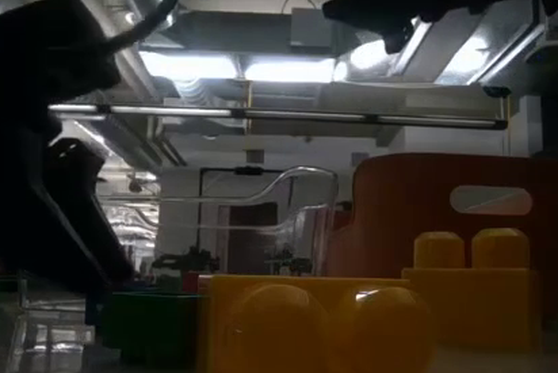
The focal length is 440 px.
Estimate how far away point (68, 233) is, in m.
0.200
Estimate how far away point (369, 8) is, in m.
0.400
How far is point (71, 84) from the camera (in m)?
0.236
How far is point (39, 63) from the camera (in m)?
0.205
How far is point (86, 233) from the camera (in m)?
0.254
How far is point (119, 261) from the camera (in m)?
0.253
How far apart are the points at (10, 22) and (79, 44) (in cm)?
3.2
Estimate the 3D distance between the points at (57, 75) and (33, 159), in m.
0.052
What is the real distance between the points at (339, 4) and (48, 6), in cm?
26.4
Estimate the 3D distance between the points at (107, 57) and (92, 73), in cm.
1.2
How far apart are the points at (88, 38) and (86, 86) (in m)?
0.039
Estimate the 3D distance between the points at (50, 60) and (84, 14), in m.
0.030
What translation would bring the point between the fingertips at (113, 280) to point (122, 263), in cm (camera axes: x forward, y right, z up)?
2.1, -0.3, 0.7
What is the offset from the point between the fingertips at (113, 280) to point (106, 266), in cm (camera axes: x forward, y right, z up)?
2.0, -1.2, 0.6
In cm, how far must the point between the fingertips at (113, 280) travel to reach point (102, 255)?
2.7
